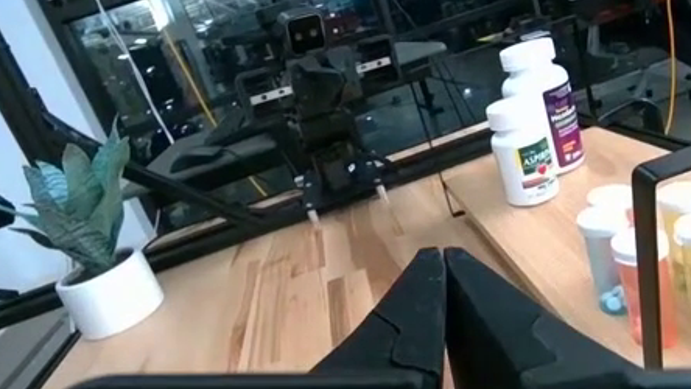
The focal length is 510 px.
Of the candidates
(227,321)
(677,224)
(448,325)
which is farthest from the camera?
(227,321)

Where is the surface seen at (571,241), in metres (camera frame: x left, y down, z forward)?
(-0.176, 0.037, 0.374)

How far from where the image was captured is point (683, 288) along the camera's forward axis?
0.24 metres

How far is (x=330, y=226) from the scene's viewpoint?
2.308ft

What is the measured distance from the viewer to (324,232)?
2.258 feet

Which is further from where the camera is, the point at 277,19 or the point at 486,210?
the point at 277,19

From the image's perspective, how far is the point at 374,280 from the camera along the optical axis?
0.52 metres

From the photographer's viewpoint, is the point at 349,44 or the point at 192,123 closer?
the point at 349,44

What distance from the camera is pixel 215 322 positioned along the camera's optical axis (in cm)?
55.9

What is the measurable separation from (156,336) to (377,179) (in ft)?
1.15

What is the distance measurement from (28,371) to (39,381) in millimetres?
53

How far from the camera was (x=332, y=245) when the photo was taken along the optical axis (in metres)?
0.64

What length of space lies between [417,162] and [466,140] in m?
0.09

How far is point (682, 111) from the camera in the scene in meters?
2.75

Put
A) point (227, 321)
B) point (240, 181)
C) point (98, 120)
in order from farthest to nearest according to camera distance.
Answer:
point (98, 120), point (240, 181), point (227, 321)

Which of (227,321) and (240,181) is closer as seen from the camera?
(227,321)

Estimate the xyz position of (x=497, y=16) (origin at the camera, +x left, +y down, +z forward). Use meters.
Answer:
(-1.105, -1.296, 3.522)

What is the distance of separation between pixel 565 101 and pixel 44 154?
2.137 feet

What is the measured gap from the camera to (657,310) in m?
0.17

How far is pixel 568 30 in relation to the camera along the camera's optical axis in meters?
2.24

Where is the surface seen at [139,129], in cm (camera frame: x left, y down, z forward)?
(142.4, -45.4, 366.4)

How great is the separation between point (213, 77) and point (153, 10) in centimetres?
55.6

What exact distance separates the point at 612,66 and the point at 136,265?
3518 millimetres
